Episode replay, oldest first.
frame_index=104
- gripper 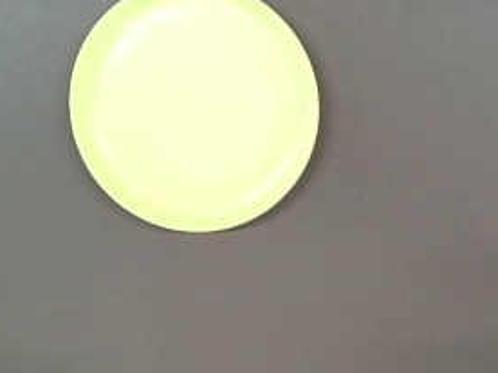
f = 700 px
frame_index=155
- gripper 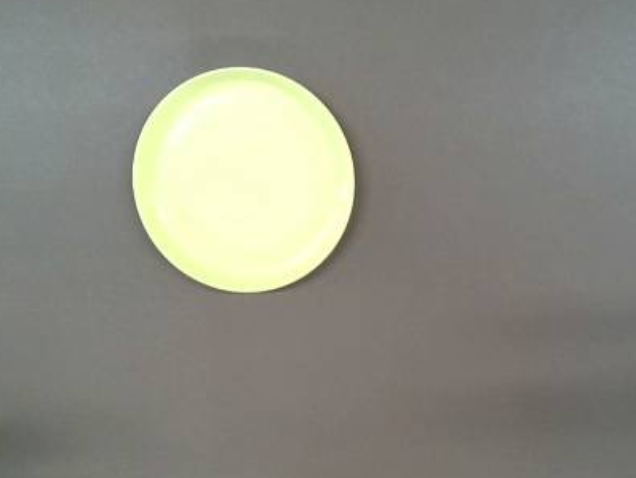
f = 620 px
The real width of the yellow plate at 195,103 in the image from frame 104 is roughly 18.8 cm.
